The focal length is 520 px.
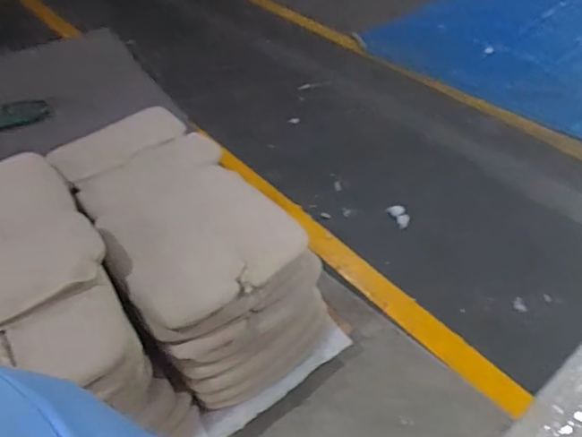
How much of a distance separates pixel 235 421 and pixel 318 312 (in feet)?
1.24

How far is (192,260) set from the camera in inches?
54.60

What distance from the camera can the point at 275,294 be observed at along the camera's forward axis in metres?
1.32

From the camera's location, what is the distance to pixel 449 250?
6.655 feet

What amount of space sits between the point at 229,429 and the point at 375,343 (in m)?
0.58

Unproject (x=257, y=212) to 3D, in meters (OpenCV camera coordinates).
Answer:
(-0.093, -0.016, 1.432)

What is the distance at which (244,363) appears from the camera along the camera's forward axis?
134.2 cm

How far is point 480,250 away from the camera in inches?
79.76

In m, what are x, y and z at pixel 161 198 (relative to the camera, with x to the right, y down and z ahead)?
(-0.385, -0.060, 1.536)

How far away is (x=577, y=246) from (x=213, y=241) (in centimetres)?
145.0

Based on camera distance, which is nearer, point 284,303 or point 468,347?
point 284,303

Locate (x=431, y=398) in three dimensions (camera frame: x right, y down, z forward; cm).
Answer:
(41.7, 53.7, 153.7)

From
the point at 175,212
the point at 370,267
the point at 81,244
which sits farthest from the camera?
the point at 370,267

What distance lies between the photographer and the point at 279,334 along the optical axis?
1.39 m

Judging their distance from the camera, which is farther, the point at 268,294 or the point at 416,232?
the point at 416,232

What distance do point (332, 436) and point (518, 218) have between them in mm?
1206

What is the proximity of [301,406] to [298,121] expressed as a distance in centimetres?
162.7

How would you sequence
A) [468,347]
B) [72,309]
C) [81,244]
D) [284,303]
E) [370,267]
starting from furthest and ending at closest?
[370,267], [468,347], [284,303], [81,244], [72,309]

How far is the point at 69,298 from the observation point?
3.621 feet

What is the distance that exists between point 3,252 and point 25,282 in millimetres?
87

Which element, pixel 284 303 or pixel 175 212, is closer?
pixel 284 303

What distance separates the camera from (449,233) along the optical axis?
2.08m

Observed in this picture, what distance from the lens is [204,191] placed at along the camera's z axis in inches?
60.36
